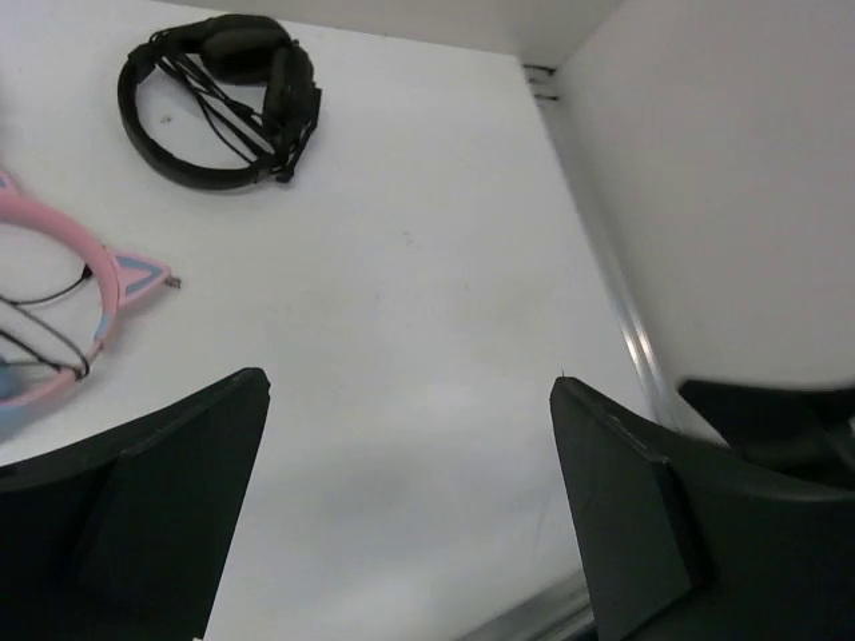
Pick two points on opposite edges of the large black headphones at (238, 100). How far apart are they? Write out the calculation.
Real size ≈ 18.6 cm
Endpoints: (122, 116), (319, 89)
Size in pixels = √((319 - 122)² + (116 - 89)²) = 199 px
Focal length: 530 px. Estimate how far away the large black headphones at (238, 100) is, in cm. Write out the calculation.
Distance from the camera = focal length · real size / size in pixels = 530 · 18.6 / 199 = 49.5 cm
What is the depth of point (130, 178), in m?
0.472
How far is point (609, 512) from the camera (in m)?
0.102
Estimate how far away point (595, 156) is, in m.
0.831
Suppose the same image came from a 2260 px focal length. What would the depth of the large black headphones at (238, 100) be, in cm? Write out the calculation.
Distance from the camera = focal length · real size / size in pixels = 2260 · 18.6 / 199 = 211.2 cm
